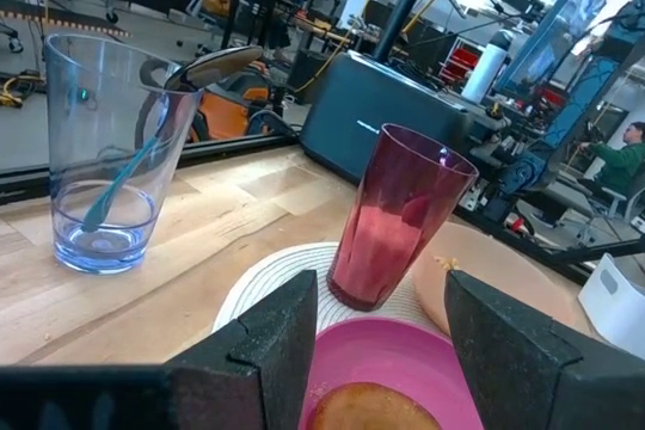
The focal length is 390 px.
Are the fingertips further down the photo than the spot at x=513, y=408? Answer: No.
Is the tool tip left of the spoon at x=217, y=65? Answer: no
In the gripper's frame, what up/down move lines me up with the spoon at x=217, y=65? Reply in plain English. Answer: The TCP, moving up or down in the gripper's frame to center on the spoon at x=217, y=65, needs to go 6.3 cm up.
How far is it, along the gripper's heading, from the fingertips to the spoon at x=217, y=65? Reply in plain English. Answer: Depth-wise, along the approach, the spoon at x=217, y=65 lies in front of the fingers by 13.8 cm.
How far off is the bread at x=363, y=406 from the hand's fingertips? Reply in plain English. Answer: Measured from the fingertips, the bread at x=363, y=406 is 17.5 cm away.
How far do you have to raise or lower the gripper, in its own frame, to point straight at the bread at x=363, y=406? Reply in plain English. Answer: In the tool frame, the vertical correction needed to align with the bread at x=363, y=406 is 14.5 cm down.
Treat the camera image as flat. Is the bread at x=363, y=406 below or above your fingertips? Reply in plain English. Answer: In the camera image, the bread at x=363, y=406 is below the fingertips.
